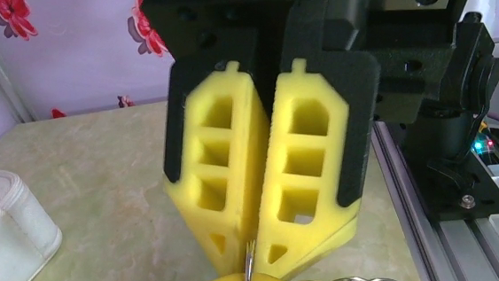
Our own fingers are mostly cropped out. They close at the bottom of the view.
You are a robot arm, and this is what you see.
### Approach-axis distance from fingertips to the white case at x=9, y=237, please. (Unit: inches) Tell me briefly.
7.4 inches along the approach axis.

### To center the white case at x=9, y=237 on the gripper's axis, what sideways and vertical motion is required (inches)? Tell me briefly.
It's 9.3 inches left and 6.3 inches down.

